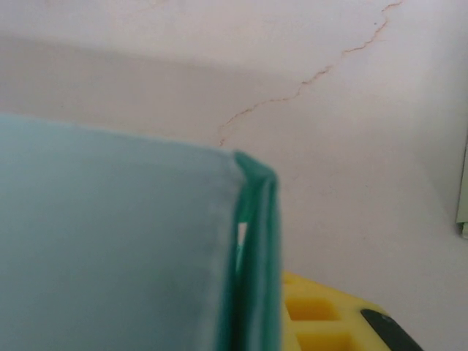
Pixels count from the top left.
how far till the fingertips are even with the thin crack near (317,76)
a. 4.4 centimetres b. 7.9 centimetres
b. 7.9 centimetres
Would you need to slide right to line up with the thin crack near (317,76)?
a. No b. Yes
b. Yes
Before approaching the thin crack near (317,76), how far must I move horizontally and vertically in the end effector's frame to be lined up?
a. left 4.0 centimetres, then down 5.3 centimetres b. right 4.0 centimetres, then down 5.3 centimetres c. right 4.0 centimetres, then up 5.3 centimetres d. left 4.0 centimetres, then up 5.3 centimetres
c. right 4.0 centimetres, then up 5.3 centimetres
